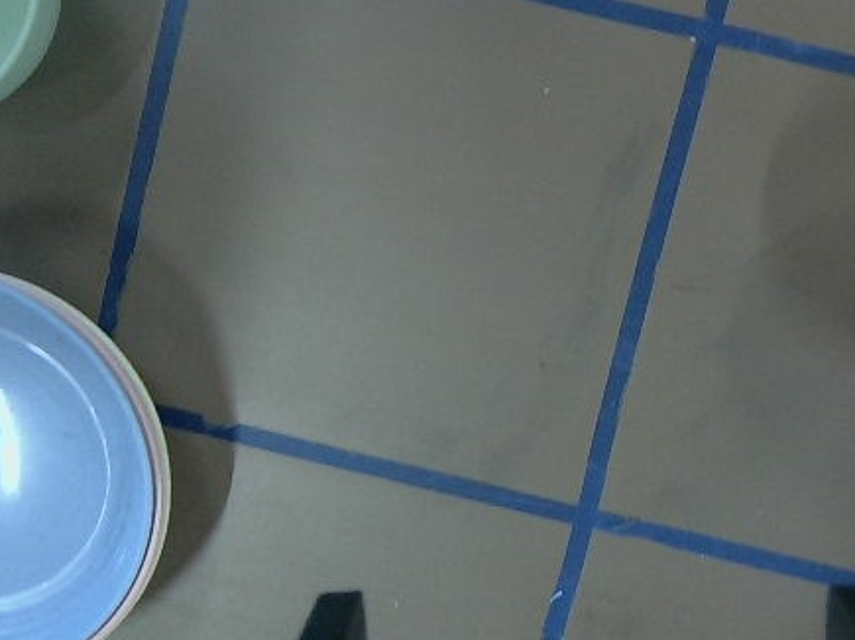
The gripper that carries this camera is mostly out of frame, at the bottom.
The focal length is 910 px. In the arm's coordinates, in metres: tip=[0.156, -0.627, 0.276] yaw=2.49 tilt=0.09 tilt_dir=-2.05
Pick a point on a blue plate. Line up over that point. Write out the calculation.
Blue plate: pixel (20, 450)
Where the gripper would land: (562, 403)
Offset right in the picture: about -0.263 m
Offset up in the picture: about -0.016 m
Picture right, in the arm's axes = (cos(yaw), sin(yaw)) = (cos(2.49), sin(2.49)) = (-0.795, 0.606)
Picture up, in the arm's axes = (-sin(yaw), cos(yaw)) = (-0.606, -0.795)
Move = offset right * picture right + offset up * picture up = -0.263 * (-0.795, 0.606) + (-0.016) * (-0.606, -0.795) = (0.219, -0.147) m
Goal = tip + move = (0.156, -0.627) + (0.219, -0.147) = (0.375, -0.774) m
Distance to move = sqrt(0.219^2 + (-0.147)^2) = 0.264 m
Lined up before moving (within 0.02 m)? 0.264 >= 0.02, so no
